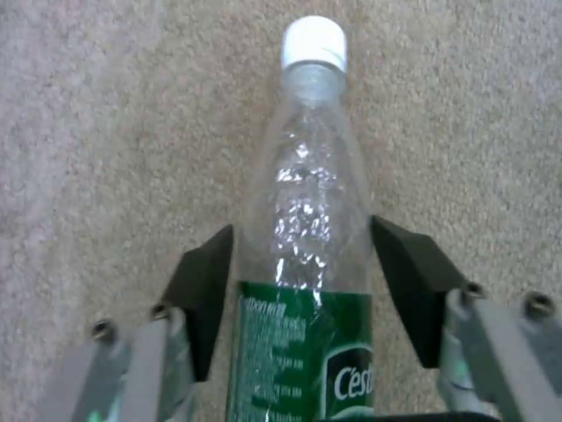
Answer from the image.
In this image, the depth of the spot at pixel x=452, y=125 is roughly 16.4 cm.
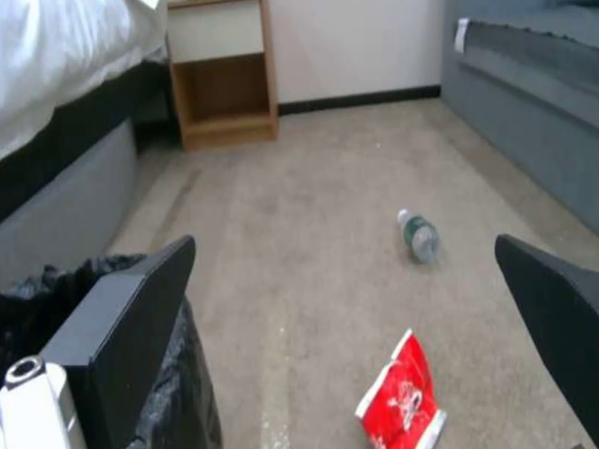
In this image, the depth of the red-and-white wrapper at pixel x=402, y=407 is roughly 48.3 cm.
